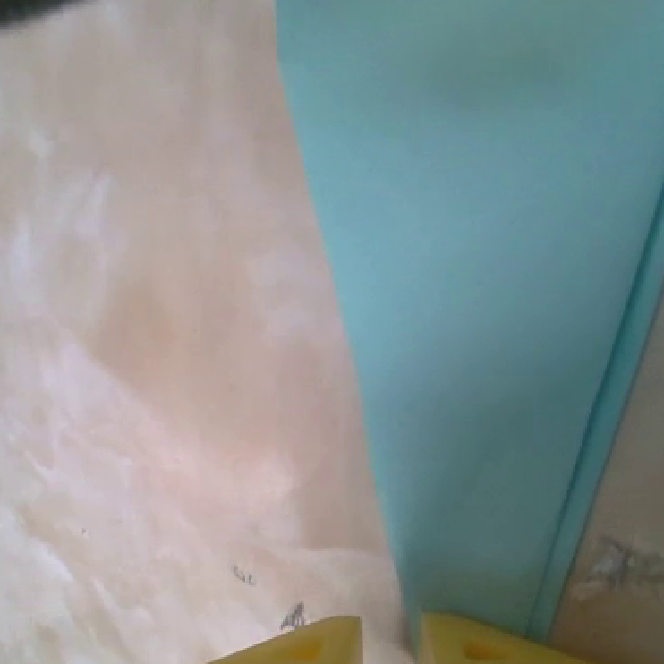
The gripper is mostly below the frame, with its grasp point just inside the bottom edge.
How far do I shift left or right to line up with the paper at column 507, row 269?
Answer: 0.012 m to the right
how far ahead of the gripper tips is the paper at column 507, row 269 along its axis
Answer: Approximately 0.007 m
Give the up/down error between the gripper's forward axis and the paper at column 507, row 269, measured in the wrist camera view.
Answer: 0.050 m up
